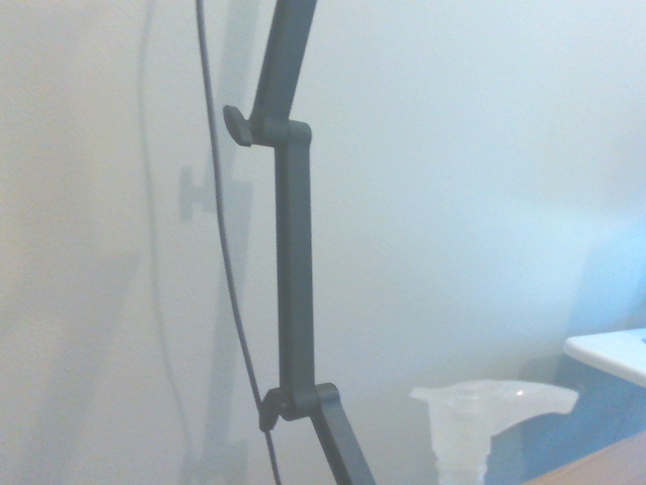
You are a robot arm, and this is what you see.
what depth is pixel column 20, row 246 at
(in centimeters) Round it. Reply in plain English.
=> The range from the camera to pixel column 20, row 246 is 49 cm.
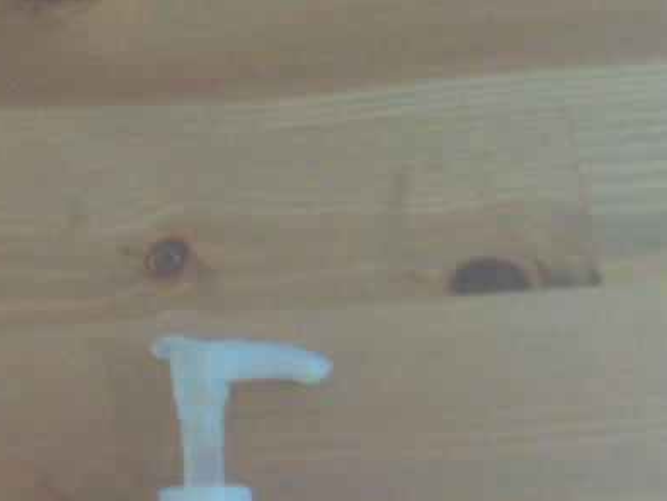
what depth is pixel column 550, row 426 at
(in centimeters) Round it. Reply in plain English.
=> The range from the camera to pixel column 550, row 426 is 25 cm.
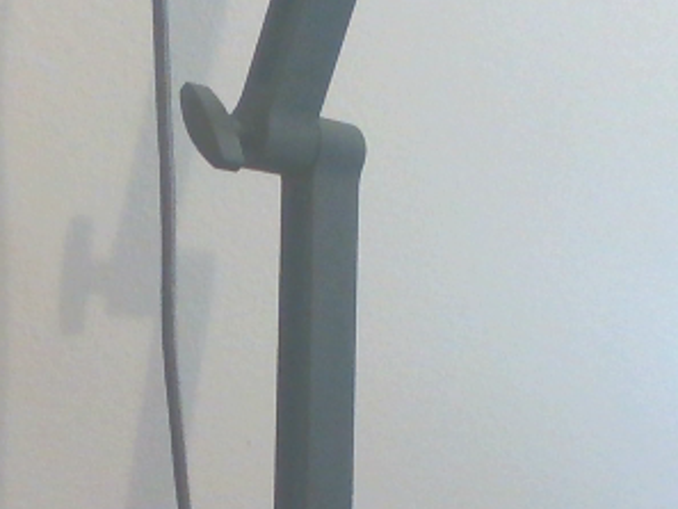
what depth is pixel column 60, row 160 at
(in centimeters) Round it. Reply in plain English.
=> The range from the camera to pixel column 60, row 160 is 56 cm.
